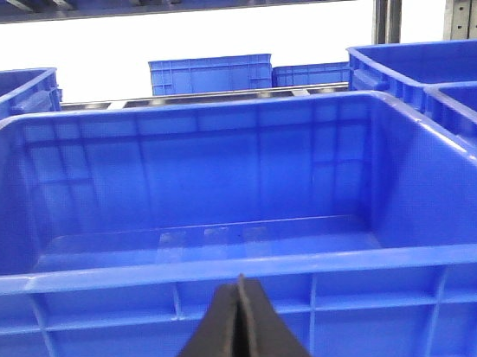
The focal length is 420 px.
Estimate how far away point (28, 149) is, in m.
0.483
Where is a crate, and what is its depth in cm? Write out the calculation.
Location: (248, 71)
Edge pixels: (151, 78), (271, 70)
Apparent size = sqrt((271 - 151)^2 + (78 - 70)^2) = 120 px
Real size ≈ 39.6 cm
Distance from the camera = focal length * real size / apparent size = 420 * 39.6 / 120 = 138.6 cm
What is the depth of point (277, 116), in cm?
48.2
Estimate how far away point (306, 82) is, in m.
1.691
